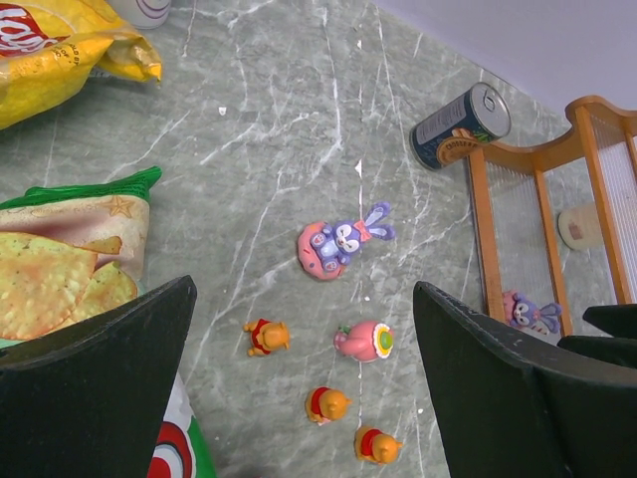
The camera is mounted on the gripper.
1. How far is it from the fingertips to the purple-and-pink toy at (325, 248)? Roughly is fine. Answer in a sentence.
The distance separating the purple-and-pink toy at (325, 248) from the fingertips is 25cm.
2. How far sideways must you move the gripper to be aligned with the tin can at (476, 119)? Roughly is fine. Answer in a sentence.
The lateral offset of the tin can at (476, 119) from the gripper fingertips is 19cm to the right.
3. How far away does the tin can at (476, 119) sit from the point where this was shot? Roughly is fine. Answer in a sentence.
The photo places the tin can at (476, 119) at a depth of 46cm.
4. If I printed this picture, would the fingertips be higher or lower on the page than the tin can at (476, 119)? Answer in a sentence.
In the picture, the fingertips appear lower than the tin can at (476, 119).
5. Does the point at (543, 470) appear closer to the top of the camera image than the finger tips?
No.
